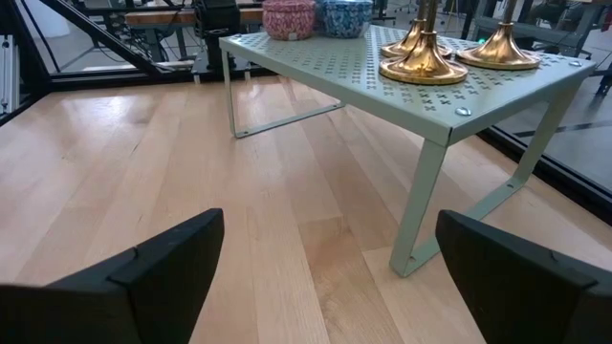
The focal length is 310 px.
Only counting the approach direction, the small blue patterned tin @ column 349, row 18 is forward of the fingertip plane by 0.30 m.
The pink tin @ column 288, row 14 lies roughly 0.31 m from the fingertips.
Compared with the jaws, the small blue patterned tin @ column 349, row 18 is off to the right.
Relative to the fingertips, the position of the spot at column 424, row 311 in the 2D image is lower.
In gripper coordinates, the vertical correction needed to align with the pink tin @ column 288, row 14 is 0.10 m up.
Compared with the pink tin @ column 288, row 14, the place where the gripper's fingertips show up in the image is lower.
